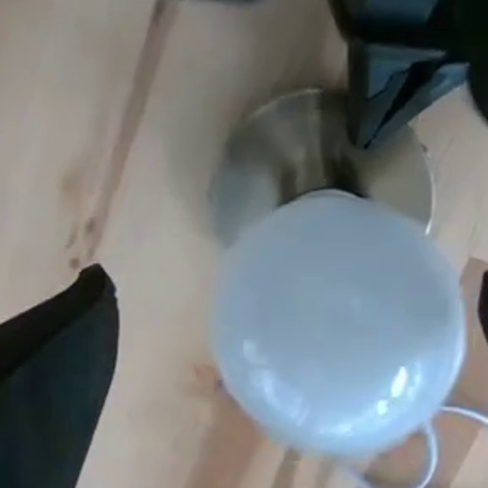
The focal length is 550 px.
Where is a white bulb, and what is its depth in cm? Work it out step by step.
Location: (338, 313)
Endpoints: (218, 295), (462, 356)
Size in the image = √((462 − 218)² + (356 − 295)²) = 252 px
Actual size ≈ 5.5 cm
Distance from the camera = focal length × actual size / size in the image = 550 × 5.5 / 252 = 12.0 cm
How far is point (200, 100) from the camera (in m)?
0.25
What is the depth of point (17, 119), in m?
0.26
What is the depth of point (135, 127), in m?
0.26
